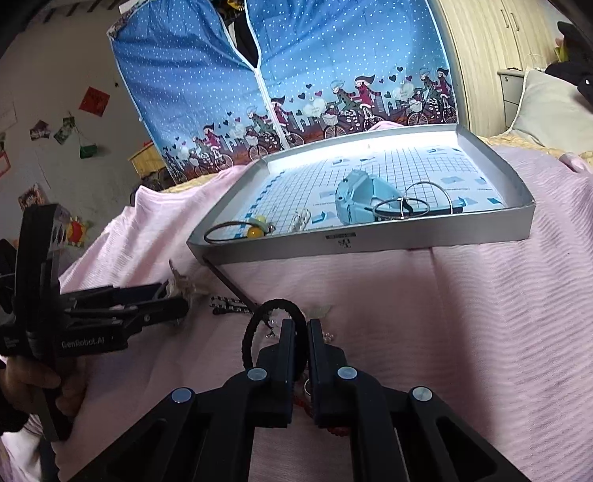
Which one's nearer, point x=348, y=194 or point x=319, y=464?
Point x=319, y=464.

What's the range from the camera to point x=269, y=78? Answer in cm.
83.9cm.

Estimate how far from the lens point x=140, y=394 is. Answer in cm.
13.1cm.

